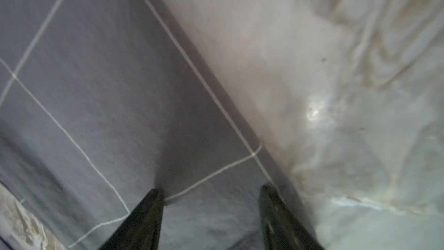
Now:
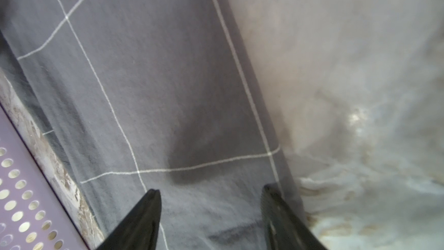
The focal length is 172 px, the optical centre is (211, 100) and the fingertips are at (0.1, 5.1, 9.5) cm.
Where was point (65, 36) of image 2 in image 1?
[17, 95]
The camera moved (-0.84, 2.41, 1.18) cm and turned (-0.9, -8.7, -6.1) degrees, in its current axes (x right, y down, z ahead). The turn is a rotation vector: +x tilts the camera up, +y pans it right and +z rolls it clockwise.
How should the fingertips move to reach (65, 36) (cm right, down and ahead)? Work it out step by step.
Match in image 1: (17, 95)
Lens distortion: small, but non-square pixels can throw off triangulation
Estimated depth ≈ 10.4 cm
Right of the camera ≈ -8.9 cm
Down from the camera ≈ -3.6 cm
Offset = (right, down, depth) − fingertips = (-8.9, -3.6, 10.4) − (0.1, 5.1, 9.5) = (-9.0, -8.7, 0.9) cm
Is that point where the fingertips would close? no
